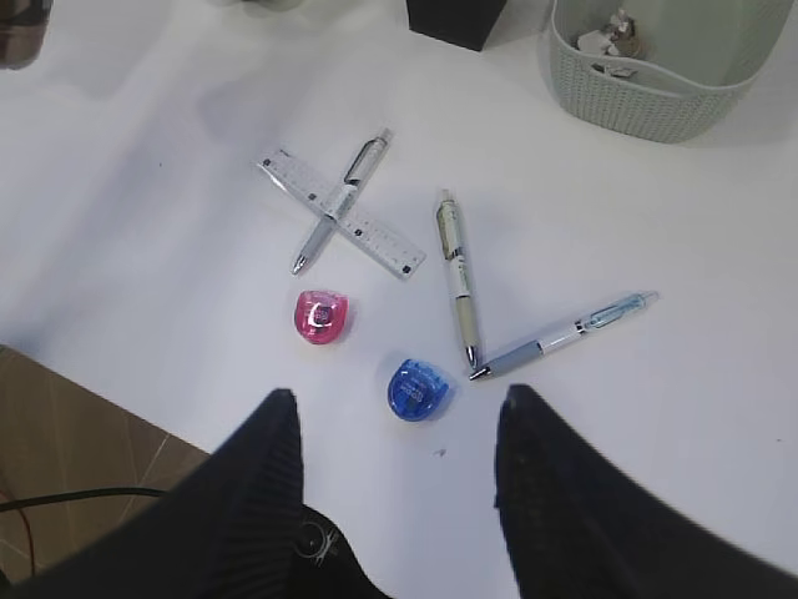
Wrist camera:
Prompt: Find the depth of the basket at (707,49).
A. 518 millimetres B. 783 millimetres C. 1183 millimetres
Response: A.

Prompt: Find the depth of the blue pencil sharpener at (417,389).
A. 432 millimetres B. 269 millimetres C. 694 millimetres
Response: A.

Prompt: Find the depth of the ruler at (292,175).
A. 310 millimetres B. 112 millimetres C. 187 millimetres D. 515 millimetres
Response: D.

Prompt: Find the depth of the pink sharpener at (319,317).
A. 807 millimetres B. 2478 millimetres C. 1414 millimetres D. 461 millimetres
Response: D.

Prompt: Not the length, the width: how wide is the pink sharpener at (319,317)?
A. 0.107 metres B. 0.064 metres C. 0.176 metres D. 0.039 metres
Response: D.

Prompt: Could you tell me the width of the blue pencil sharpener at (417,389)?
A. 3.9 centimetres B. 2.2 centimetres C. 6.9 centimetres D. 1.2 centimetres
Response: A.

